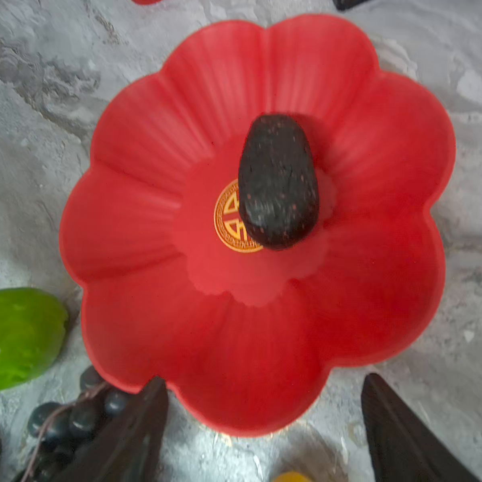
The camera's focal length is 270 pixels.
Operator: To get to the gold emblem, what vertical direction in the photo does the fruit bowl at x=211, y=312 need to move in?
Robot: up
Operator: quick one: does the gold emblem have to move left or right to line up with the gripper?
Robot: right
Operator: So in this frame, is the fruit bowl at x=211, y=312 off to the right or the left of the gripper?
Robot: left
